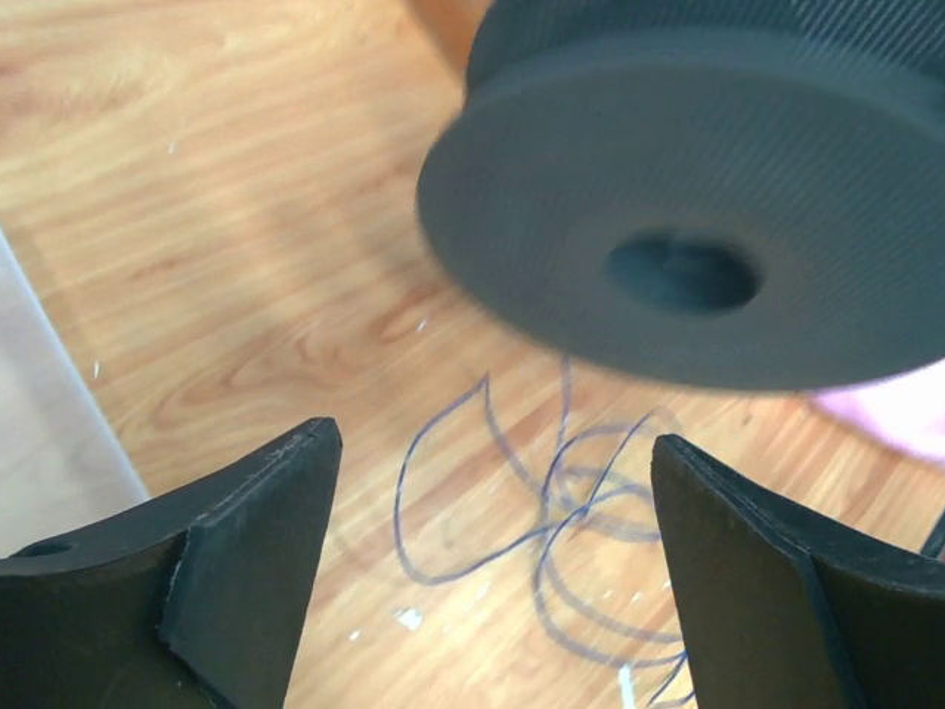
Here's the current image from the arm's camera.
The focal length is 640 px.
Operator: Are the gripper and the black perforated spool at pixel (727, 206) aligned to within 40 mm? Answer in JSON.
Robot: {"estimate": false}
